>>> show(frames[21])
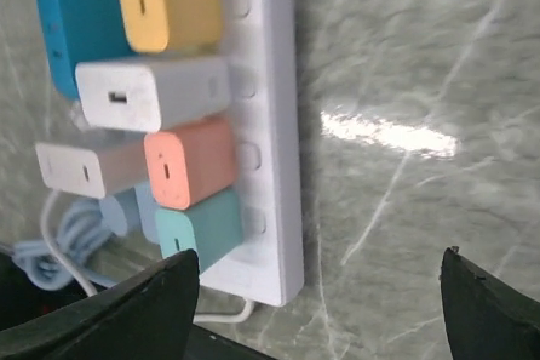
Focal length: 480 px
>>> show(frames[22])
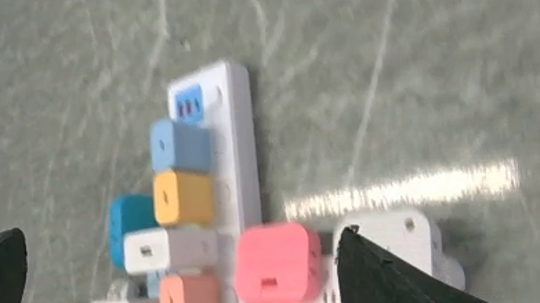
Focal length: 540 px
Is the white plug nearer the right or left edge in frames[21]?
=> left
